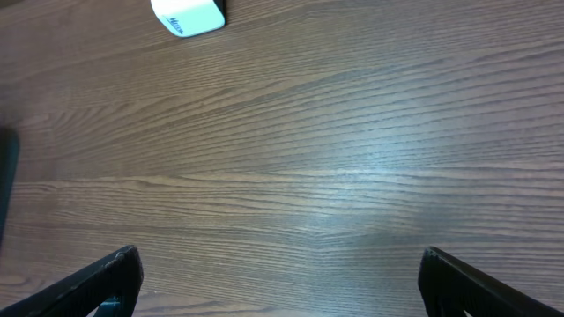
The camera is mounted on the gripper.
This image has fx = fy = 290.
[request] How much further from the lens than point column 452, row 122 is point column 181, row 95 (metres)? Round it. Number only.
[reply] 0.12
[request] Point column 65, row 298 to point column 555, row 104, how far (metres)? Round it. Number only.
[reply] 0.39
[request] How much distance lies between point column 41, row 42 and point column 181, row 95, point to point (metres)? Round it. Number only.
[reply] 0.36
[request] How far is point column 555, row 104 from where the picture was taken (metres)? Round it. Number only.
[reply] 0.28
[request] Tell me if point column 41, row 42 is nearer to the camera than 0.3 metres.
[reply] No.
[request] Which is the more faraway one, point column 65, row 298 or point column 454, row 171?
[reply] point column 454, row 171
